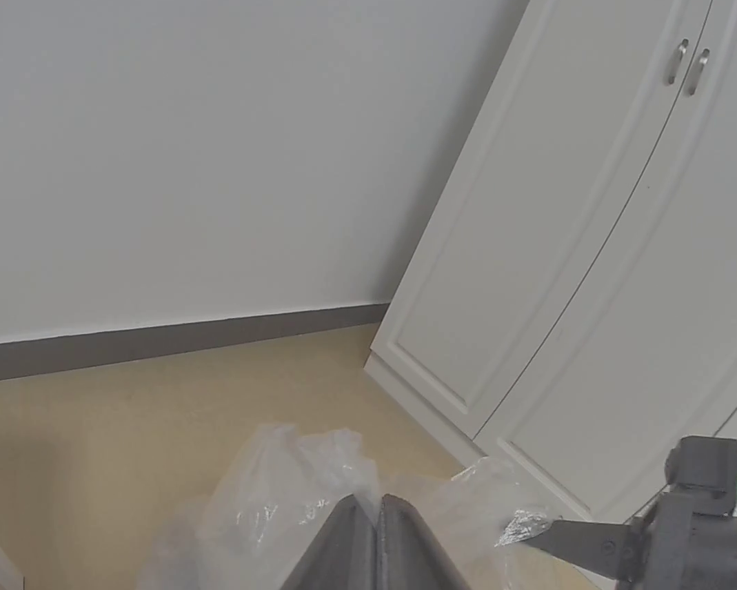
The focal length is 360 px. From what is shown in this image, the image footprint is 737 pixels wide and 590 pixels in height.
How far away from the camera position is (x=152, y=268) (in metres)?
0.680

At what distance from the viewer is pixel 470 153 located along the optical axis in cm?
81.7

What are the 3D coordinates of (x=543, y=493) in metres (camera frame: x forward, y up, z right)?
(0.702, -0.454, 0.407)

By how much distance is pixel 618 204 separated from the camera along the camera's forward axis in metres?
0.609

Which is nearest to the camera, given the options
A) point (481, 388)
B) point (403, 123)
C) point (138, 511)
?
point (138, 511)

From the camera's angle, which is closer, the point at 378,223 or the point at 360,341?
the point at 378,223

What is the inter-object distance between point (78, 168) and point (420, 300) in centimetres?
80.3

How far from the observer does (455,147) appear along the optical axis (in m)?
1.134

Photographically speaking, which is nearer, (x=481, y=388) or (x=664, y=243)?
(x=664, y=243)

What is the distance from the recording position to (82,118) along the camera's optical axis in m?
0.447

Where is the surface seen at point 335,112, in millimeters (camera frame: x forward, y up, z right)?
(776, 422, -76)

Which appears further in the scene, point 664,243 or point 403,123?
point 403,123

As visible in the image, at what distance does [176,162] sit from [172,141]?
0.140 feet

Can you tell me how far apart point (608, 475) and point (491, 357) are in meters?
0.376

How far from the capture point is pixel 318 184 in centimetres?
86.7

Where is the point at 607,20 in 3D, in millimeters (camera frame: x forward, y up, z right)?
(569, 602, 511)

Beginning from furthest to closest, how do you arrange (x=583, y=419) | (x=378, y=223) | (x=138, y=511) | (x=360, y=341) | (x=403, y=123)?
(x=360, y=341) > (x=378, y=223) > (x=403, y=123) > (x=583, y=419) > (x=138, y=511)

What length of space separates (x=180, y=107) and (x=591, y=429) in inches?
40.13

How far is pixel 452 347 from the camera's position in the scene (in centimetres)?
87.6

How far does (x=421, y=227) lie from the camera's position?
1248 mm

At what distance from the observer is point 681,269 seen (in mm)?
533

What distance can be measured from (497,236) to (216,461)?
0.767 metres

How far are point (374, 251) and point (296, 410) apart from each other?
56.9cm
